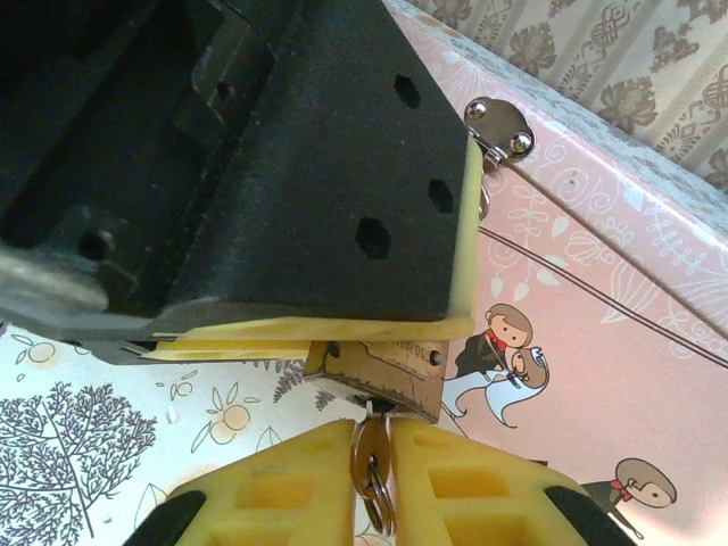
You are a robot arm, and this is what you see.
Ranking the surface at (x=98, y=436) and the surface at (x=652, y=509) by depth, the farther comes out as the surface at (x=98, y=436).
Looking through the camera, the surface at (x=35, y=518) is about 14 cm away.
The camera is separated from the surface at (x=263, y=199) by 5 cm.
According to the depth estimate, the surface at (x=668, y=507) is 12 cm from the camera.
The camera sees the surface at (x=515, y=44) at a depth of 59 cm.
